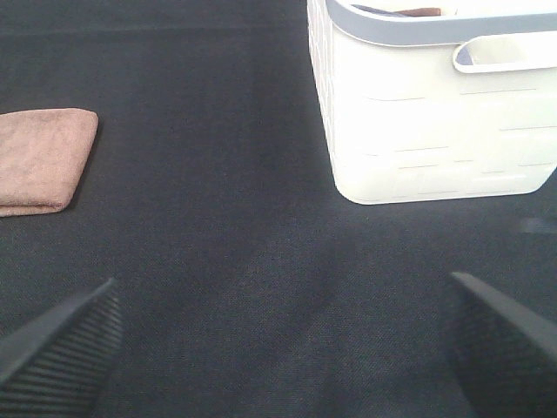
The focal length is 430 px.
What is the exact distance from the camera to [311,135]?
1.607 feet

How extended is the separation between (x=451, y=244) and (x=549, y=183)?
13.5 centimetres

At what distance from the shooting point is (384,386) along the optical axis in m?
0.33

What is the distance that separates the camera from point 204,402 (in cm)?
32.3

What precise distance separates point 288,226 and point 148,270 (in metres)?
0.13

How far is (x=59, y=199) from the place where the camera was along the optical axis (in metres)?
0.43

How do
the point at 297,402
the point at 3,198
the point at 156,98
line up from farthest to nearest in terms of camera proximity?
the point at 156,98
the point at 3,198
the point at 297,402

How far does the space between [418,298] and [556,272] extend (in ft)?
0.42

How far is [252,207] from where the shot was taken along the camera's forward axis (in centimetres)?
43.0

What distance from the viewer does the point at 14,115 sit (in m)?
0.51

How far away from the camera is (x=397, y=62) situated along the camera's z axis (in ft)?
1.00

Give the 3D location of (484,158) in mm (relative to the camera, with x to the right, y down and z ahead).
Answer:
(182, -31, 388)

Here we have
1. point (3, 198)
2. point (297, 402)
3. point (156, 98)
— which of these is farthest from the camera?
point (156, 98)

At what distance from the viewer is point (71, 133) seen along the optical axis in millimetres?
489

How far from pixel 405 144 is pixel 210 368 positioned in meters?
0.24

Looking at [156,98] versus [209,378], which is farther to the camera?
[156,98]

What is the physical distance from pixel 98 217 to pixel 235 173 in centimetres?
14.0

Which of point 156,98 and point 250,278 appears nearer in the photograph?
point 250,278

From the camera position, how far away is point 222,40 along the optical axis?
0.60 m

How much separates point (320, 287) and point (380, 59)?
0.628 feet

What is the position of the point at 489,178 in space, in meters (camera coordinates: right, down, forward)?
(0.198, -0.014, 0.411)

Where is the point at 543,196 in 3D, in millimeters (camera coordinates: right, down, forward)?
(261, 2, 434)

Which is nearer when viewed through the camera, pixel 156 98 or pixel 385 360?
pixel 385 360
